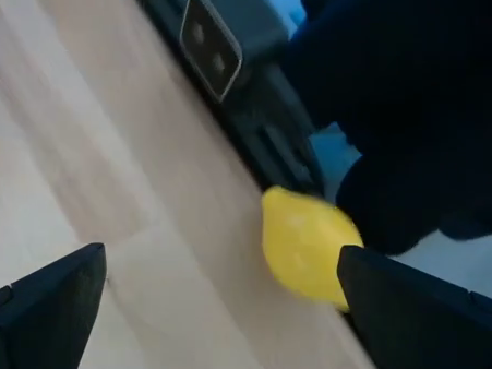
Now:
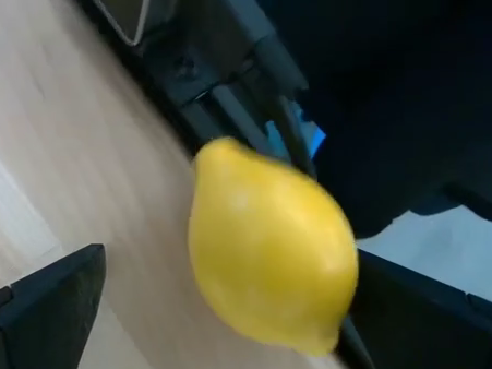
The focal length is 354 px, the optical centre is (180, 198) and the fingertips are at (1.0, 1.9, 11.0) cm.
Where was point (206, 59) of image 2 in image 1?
[260, 109]
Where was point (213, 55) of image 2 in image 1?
[264, 107]
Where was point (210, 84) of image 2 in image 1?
[262, 123]
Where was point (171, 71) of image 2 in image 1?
[238, 114]
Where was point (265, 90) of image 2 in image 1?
[294, 131]
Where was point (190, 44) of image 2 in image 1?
[250, 100]
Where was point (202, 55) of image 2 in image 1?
[257, 106]
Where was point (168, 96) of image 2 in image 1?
[236, 129]
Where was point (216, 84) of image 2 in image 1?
[266, 124]
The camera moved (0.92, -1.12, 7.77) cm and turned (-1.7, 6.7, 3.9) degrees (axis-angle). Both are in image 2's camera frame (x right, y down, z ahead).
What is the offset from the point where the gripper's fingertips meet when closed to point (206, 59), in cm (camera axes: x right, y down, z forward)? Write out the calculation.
Same point in image 1: (260, 109)
Lens distortion: small
Without the rotation = (260, 109) rotated by (1.7, -6.7, -3.9) degrees = (211, 96)
Parallax in y = 96 - 59 = 37 px
Pixels from centre = 96 - 198 = -102 px
Depth = (focal length * move down - pixels from centre * move ahead) / parallax = (354 * (-1.12) - (-102) * 7.77) / 37 = (-396.48 - (-792.54)) / 37 = 396.06 / 37 = 10.7 cm
Right of the camera = (x - centre x) * depth / focal length = (206 - 180) * 10.7 / 354 = 0.8 cm
Down from the camera = (y - centre y) * depth / focal length = (59 - 198) * 10.7 / 354 = -4.2 cm
From the fingertips = (right, down, depth) - fingertips = (0.8, -4.2, 10.7) - (1.0, 1.9, 11.0) = (-0.2, -6.1, -0.3) cm
If I closed now, would that point be between the fingertips? no
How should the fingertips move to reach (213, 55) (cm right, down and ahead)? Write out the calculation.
Same point in image 1: (264, 107)
Lens distortion: small
Without the rotation = (264, 107) rotated by (1.7, -6.7, -3.9) degrees = (215, 94)
Parallax in y = 94 - 55 = 39 px
Pixels from centre = 94 - 198 = -104 px
Depth = (focal length * move down - pixels from centre * move ahead) / parallax = (354 * (-1.12) - (-104) * 7.77) / 39 = (-396.48 - (-808.08)) / 39 = 411.6 / 39 = 10.6 cm
Right of the camera = (x - centre x) * depth / focal length = (213 - 180) * 10.6 / 354 = 1.0 cm
Down from the camera = (y - centre y) * depth / focal length = (55 - 198) * 10.6 / 354 = -4.3 cm
From the fingertips = (right, down, depth) - fingertips = (1.0, -4.3, 10.6) - (1.0, 1.9, 11.0) = (0.0, -6.2, -0.4) cm
If I closed now, would that point be between the fingertips? no
